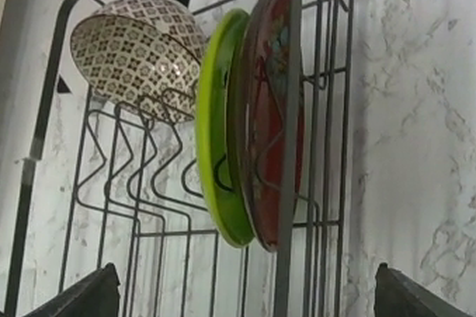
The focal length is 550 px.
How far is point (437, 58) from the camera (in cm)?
35.8
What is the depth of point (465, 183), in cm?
33.0
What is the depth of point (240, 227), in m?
0.320
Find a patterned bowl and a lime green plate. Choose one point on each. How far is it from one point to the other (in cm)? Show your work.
Patterned bowl: at (138, 49), depth ≈ 45.4 cm
Lime green plate: at (225, 204), depth ≈ 30.3 cm
Difference across the image ≈ 15.1 cm
Depth difference = 45.4 - 30.3 = 15.1 cm
Distance = √(difference across the image² + depth difference²) = √(15.1² + 15.1²) = 21.4 cm
